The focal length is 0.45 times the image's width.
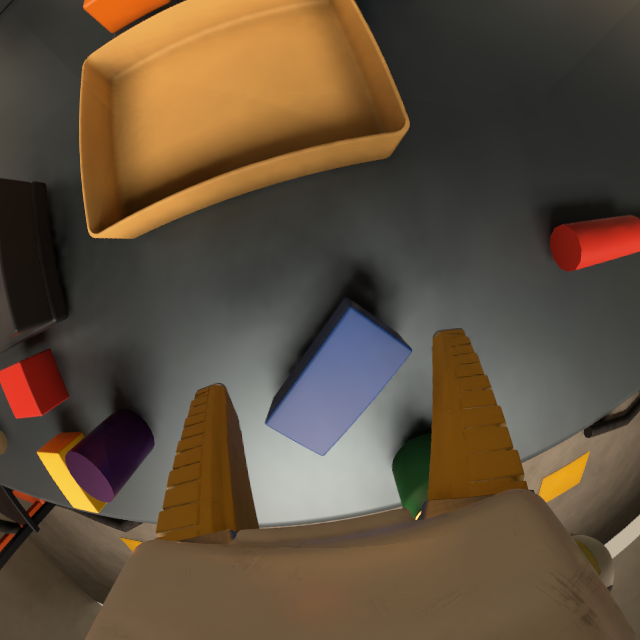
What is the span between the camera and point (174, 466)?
0.085 m

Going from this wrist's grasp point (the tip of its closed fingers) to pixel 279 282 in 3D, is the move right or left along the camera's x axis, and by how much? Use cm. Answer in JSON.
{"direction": "left", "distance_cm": 3.6}

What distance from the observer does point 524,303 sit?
0.206 meters

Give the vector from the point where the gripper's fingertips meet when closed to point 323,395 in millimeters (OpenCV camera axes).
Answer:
(-4, 13, 17)

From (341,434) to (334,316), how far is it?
3.20 inches

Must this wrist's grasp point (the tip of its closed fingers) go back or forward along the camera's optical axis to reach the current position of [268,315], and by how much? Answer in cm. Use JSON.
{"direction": "forward", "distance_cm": 4.7}

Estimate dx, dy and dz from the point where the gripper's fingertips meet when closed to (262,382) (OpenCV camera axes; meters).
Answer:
(-0.052, 0.015, 0.059)

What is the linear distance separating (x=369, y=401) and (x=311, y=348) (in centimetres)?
5.4

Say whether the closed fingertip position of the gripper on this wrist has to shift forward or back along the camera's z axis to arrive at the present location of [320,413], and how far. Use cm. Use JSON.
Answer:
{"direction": "forward", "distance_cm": 2.0}

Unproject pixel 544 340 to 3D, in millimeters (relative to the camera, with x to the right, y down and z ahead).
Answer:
(208, 19, 213)

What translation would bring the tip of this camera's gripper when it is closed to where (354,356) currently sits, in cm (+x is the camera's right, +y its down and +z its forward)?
(1.5, -1.3, 1.1)

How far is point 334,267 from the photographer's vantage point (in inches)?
8.01

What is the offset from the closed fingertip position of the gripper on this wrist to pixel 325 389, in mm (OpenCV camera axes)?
(-3, 9, 16)

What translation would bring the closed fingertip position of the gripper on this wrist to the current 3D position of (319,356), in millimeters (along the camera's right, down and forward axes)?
(-7, -13, 11)

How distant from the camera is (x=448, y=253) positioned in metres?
0.199

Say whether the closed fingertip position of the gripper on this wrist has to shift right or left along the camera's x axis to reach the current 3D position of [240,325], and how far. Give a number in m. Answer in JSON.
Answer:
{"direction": "left", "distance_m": 0.066}

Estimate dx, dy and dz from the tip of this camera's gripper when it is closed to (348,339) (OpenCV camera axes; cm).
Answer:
(1.1, -2.3, 0.9)

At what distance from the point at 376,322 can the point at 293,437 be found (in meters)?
0.097

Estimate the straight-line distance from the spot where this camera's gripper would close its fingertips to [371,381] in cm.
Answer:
3.0

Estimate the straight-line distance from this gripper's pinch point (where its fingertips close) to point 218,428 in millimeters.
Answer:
73
